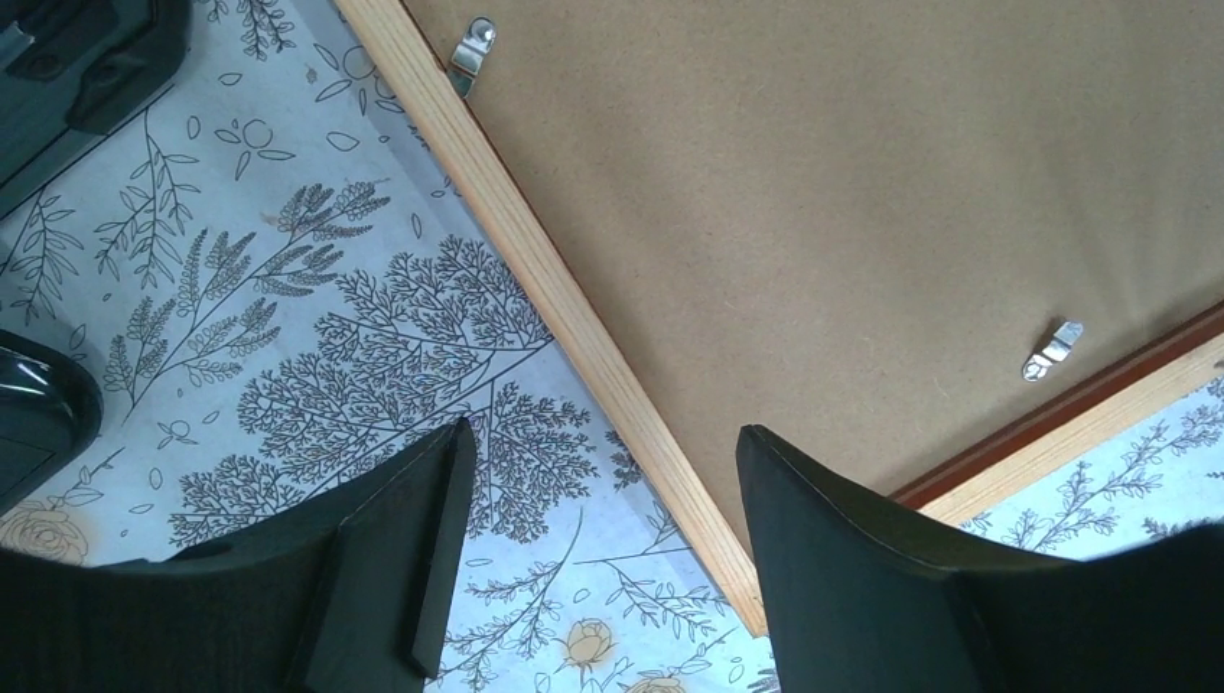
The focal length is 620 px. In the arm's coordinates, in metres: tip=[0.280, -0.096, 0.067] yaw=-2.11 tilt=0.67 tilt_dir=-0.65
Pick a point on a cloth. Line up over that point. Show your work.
Cloth: at (602, 435)
Where the gripper would land: (595, 381)
Offset right in the image ≈ 0.003 m
Offset up in the image ≈ -0.021 m
Image right, in the arm's axes = (cos(yaw), sin(yaw)) = (cos(-2.11), sin(-2.11)) = (-0.513, -0.858)
Image up, in the arm's axes = (-sin(yaw), cos(yaw)) = (0.858, -0.513)
Move = offset right * image right + offset up * image up = 0.003 * (-0.513, -0.858) + (-0.021) * (0.858, -0.513) = (-0.020, 0.008) m
Target = tip + move = (0.280, -0.096) + (-0.020, 0.008) = (0.260, -0.088) m
Length of the move = sqrt((-0.020)^2 + 0.008^2) = 0.022 m
Lined up to begin with (within 0.02 m)? 0.022 >= 0.02, so no
